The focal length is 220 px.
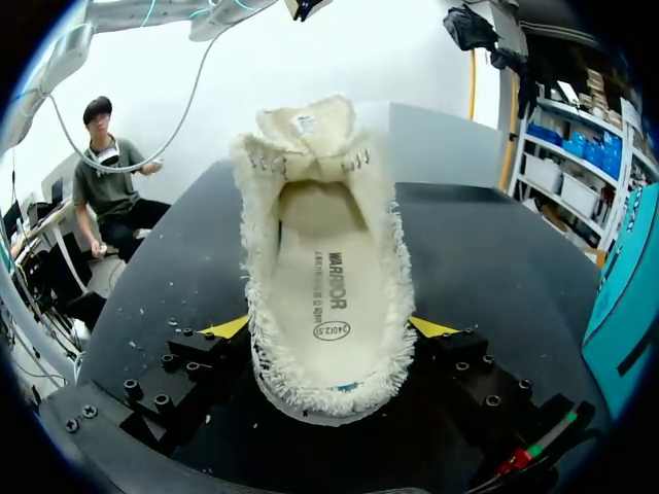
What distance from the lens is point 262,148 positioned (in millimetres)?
125

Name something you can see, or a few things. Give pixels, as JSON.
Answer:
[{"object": "shoe", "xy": [324, 257]}]

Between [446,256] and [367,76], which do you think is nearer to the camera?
[446,256]

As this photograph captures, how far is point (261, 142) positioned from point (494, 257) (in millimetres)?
238

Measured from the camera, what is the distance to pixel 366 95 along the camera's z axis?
1260 millimetres

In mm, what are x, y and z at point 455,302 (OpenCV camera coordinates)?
(92, 43, 138)

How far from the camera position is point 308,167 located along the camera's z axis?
15.3cm

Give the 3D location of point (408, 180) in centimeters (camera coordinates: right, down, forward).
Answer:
(14.0, -11.5, 36.7)

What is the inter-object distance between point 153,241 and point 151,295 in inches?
4.09

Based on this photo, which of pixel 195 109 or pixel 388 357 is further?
pixel 195 109

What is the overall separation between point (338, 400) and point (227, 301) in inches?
4.10

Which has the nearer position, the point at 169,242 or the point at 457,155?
the point at 169,242

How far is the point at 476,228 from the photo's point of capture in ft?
0.758

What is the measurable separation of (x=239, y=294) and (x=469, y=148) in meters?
0.453

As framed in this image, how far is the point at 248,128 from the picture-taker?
1.246 m

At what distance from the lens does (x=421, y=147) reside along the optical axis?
33.4 cm

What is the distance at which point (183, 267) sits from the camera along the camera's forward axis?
0.163 m

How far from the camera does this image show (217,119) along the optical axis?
3.811 feet
